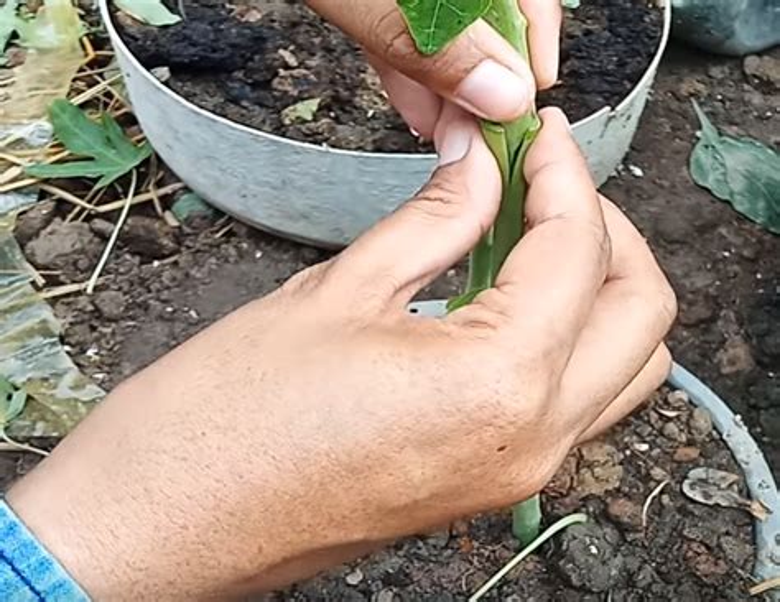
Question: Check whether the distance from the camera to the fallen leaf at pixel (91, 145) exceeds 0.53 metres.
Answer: Yes.

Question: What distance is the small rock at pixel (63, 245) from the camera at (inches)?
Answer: Around 40.6 inches.

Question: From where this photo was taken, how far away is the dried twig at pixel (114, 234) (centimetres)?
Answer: I'd estimate 103.4 centimetres.

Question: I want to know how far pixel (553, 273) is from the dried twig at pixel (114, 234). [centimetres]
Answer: Just about 38.8 centimetres.

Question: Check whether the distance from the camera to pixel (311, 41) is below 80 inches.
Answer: Yes.

